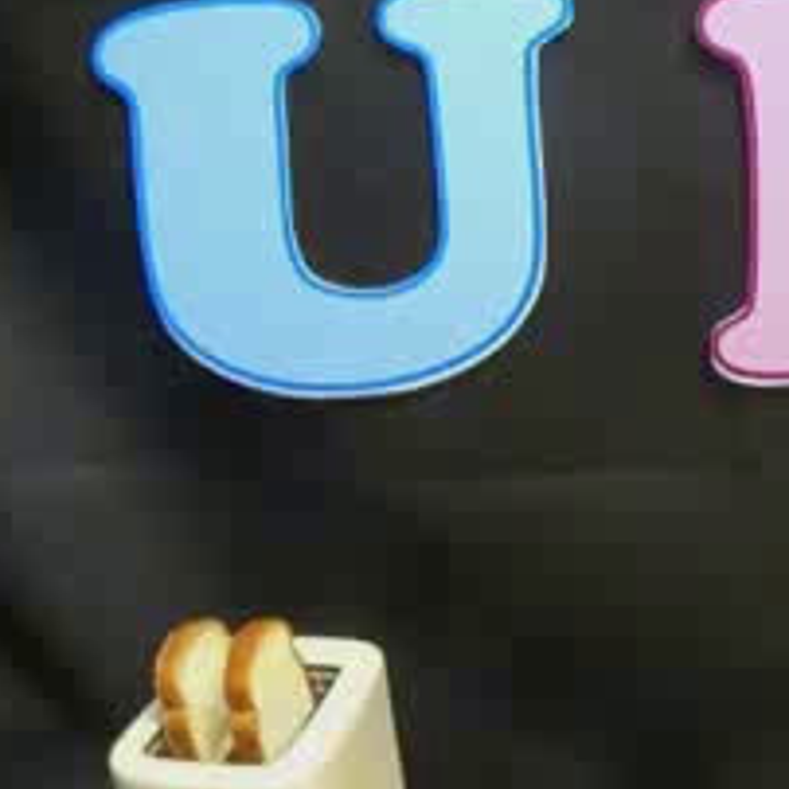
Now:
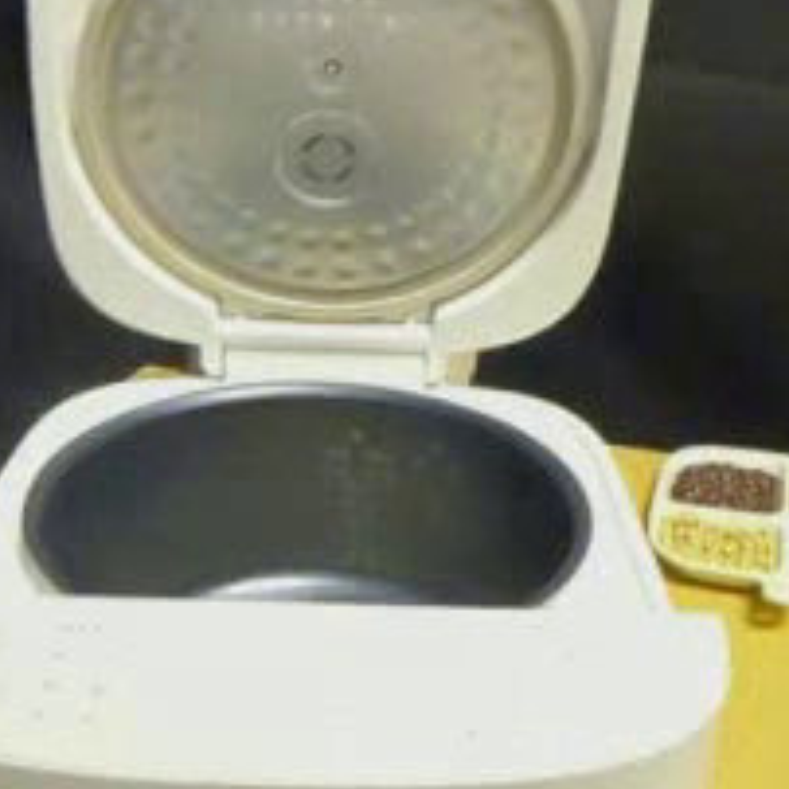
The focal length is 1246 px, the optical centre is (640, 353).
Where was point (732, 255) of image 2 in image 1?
[629, 639]
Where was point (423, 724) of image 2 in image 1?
out of view
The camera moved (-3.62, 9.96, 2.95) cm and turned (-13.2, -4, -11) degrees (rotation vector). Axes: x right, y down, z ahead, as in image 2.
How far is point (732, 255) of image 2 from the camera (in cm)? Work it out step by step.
Match in image 1: (629, 639)
Lens distortion: too large to triangulate
Estimated depth ≈ 85.8 cm
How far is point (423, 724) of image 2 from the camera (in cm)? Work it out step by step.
Match in image 1: out of view, so can't triangulate
Estimated depth ≈ 27.2 cm
